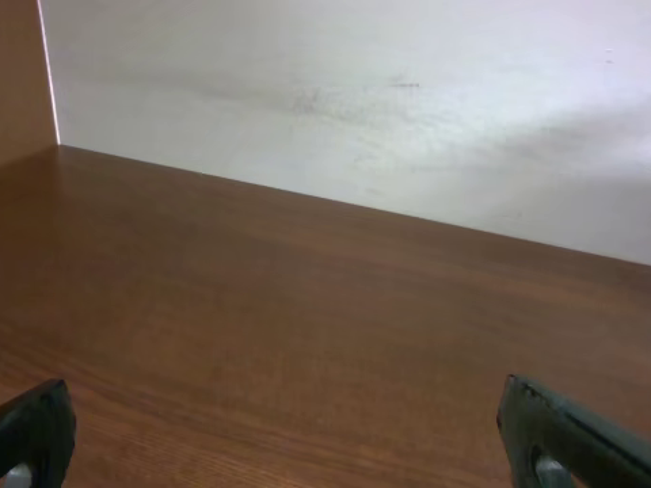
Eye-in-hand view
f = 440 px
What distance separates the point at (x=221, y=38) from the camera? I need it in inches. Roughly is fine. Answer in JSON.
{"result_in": 23}
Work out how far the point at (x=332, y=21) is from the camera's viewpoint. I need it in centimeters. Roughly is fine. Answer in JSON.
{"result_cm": 54}
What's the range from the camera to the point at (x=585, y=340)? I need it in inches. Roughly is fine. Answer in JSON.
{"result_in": 17}
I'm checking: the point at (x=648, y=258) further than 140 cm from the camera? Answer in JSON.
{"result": false}
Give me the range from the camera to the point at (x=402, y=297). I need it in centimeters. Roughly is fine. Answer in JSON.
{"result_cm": 45}
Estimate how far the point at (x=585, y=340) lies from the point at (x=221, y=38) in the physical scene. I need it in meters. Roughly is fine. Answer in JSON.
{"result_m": 0.55}
